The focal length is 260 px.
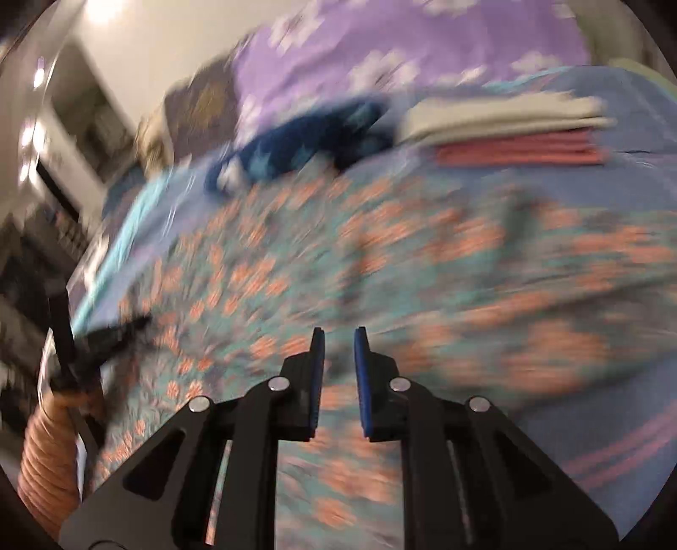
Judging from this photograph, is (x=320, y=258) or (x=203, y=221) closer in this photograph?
(x=320, y=258)

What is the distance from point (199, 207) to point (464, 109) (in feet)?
1.761

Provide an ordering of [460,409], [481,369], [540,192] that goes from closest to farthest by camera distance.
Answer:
1. [460,409]
2. [481,369]
3. [540,192]

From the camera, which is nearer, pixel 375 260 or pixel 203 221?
pixel 375 260

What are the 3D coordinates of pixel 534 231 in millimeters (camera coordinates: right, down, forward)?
(129, -24, 135)

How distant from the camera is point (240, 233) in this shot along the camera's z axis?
27.8cm

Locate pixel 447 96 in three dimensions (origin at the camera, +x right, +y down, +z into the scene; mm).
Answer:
(237, -376, 440)

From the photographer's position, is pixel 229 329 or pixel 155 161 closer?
pixel 229 329

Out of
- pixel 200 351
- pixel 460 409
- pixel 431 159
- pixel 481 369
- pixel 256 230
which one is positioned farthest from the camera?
pixel 256 230

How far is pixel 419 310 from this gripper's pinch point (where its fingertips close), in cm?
4.7

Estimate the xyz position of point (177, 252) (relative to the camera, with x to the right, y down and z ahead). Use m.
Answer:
(-0.240, -0.023, 0.332)

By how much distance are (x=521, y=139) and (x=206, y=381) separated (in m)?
0.339

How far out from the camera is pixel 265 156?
0.335 meters

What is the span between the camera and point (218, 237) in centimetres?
29.7

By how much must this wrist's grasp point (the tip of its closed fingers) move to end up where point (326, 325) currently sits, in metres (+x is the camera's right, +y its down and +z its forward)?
(-0.010, 0.000, 0.037)

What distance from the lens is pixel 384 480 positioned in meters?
0.091

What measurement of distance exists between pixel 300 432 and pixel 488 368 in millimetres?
92

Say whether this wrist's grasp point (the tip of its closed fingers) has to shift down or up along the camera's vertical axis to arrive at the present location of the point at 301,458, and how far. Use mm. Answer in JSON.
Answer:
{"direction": "down", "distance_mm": 67}

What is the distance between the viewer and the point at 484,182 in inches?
7.42

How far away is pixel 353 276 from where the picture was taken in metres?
0.184

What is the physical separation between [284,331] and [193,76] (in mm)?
1382

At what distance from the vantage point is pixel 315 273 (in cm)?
20.1

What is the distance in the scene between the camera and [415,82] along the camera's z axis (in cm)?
65.3

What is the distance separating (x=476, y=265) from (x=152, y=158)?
152.9cm

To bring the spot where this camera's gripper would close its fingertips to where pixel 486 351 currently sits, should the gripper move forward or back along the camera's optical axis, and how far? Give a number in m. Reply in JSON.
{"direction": "back", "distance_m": 0.020}

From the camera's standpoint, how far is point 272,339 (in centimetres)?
17.4

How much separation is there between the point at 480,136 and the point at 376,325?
19.0 centimetres
